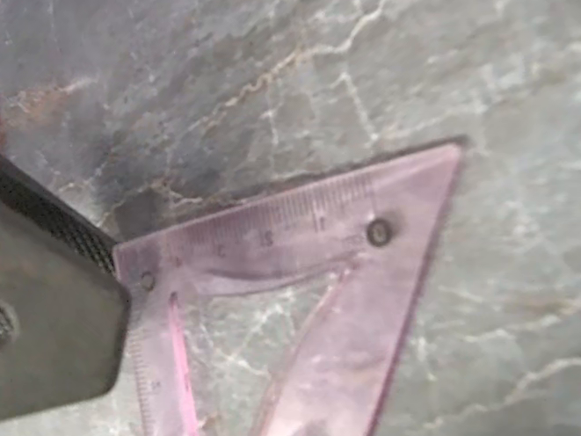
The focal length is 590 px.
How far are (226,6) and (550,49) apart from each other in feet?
0.20

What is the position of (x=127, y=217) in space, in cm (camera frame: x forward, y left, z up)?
(12.9, 3.6, 0.0)

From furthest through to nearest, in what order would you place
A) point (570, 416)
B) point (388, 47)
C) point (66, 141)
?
point (66, 141) → point (388, 47) → point (570, 416)

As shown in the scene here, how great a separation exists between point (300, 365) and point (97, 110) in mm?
77

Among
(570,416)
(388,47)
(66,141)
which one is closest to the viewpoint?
(570,416)

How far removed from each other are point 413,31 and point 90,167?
8.0 centimetres

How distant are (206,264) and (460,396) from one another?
0.172 ft

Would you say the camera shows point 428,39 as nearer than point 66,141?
Yes

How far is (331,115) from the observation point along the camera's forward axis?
10.2 cm

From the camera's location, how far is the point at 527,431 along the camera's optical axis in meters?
0.08

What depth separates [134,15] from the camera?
0.13 m

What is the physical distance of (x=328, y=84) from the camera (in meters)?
0.10

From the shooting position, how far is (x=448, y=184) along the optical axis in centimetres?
9.0

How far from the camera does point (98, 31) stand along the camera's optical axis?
0.14 m

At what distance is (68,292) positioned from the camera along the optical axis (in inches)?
2.92

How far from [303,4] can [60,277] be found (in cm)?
6.2

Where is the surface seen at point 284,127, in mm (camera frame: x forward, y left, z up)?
(107, 2, 15)

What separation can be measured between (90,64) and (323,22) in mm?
65

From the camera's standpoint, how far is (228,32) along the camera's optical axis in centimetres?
11.7

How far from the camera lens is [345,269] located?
0.320 ft

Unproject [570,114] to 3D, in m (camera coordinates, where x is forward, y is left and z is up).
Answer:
(0.082, -0.036, 0.012)

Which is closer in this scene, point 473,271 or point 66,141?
point 473,271
